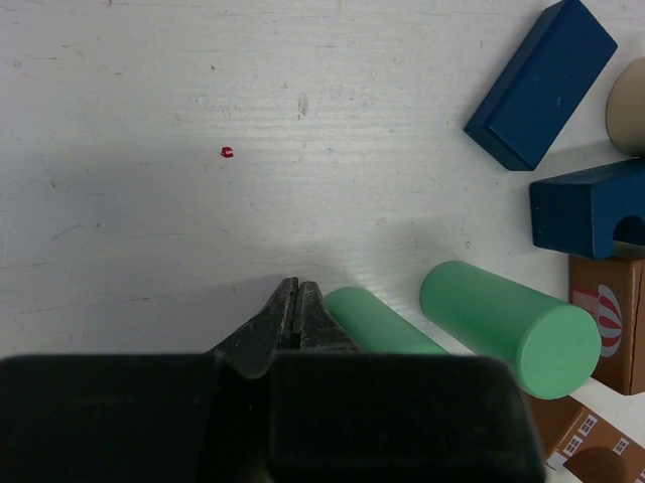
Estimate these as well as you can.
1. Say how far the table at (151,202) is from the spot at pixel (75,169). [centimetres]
2.6
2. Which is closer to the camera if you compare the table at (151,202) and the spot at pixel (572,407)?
table at (151,202)
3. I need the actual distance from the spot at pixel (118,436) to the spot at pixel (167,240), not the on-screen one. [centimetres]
11.9
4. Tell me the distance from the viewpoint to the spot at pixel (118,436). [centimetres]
3.0
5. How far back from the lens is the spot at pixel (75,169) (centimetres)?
13.1
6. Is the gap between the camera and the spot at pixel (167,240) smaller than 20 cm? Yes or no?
Yes.
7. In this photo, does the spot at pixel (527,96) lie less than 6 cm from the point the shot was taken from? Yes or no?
No.
